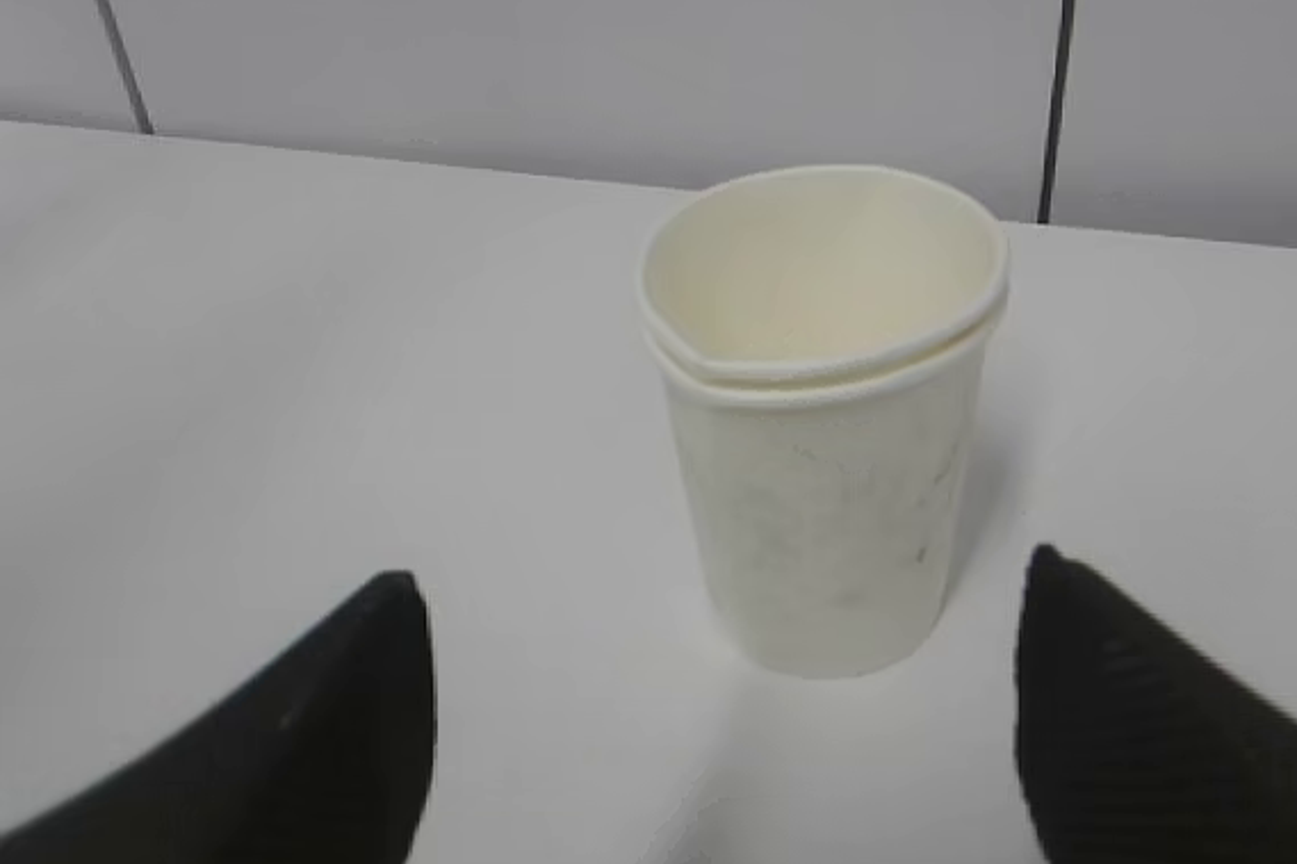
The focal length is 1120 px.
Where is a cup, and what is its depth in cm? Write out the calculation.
Pixel: (824, 302)
Endpoints: (747, 653), (847, 166)
Size in pixels = √((847 − 747)² + (653 − 166)²) = 497 px
Actual size ≈ 10.5 cm
Depth = focal length × actual size ÷ size in pixels = 1120 × 10.5 ÷ 497 = 23.7 cm
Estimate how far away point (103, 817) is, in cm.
7.5
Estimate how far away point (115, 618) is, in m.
0.265
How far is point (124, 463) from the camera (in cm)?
31.5
